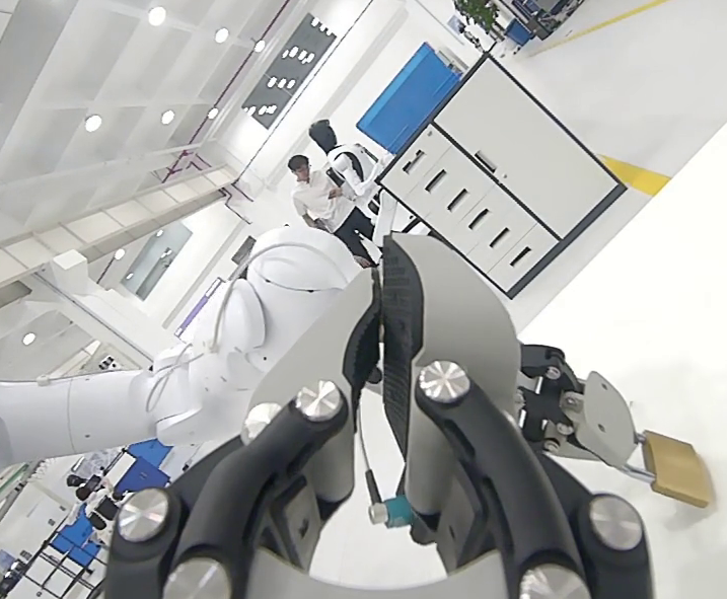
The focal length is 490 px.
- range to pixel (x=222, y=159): 6.60 meters
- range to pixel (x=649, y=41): 3.21 meters
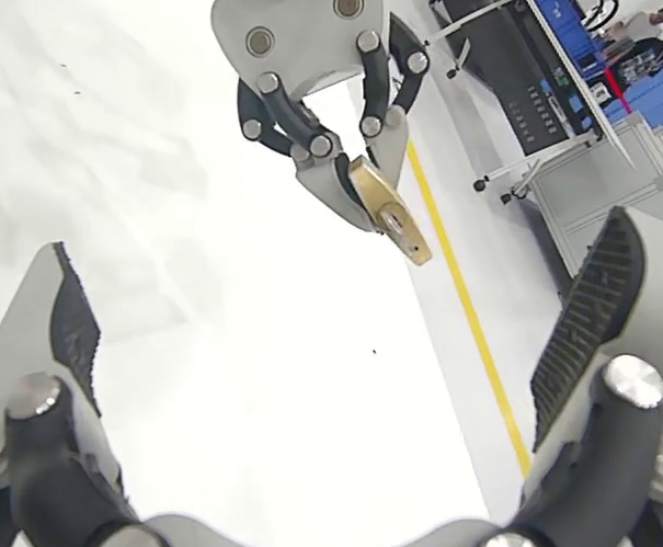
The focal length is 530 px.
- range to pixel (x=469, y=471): 0.50 meters
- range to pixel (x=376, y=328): 0.48 meters
